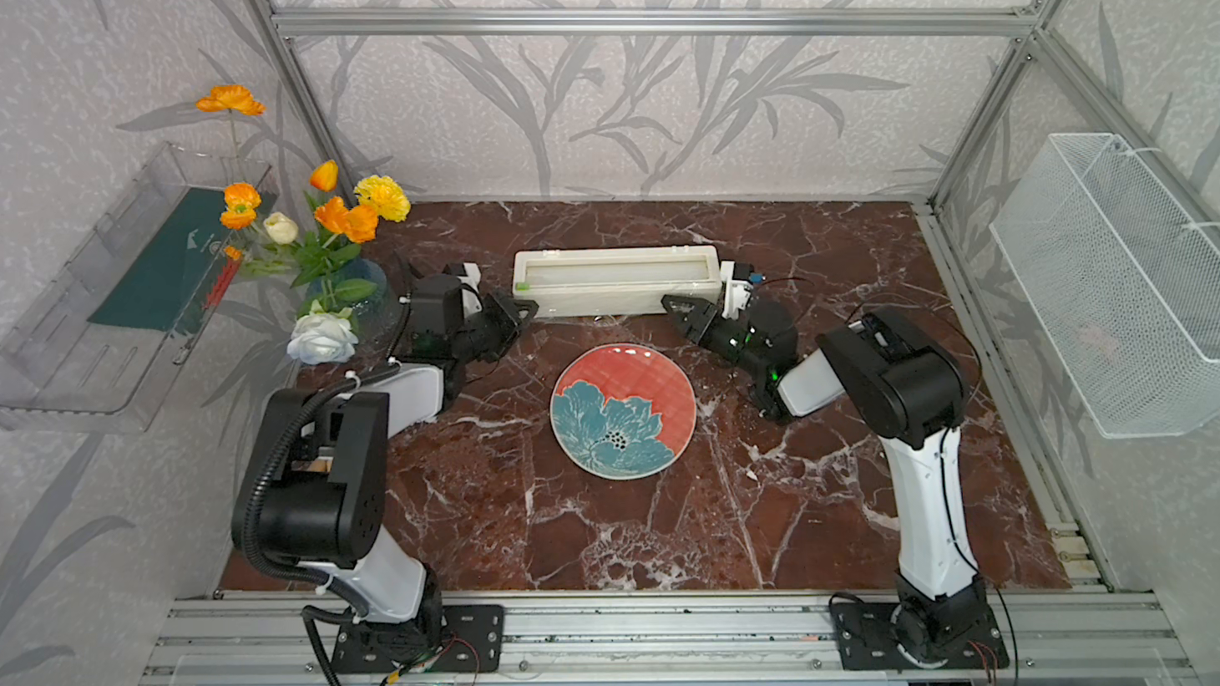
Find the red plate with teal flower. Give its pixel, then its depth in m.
(620, 412), 0.934 m
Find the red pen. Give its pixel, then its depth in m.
(230, 270), 0.714 m
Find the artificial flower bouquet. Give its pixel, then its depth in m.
(325, 335), 0.710 m
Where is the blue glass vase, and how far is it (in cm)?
(360, 287), 80.4 cm
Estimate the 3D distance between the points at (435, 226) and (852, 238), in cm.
80.7
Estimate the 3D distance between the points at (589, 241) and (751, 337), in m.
0.430
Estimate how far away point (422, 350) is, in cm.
74.1
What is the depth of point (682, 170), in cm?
122.3
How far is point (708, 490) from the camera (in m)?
0.870
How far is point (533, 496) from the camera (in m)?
0.866
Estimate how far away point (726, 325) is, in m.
0.916
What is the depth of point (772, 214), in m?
1.211
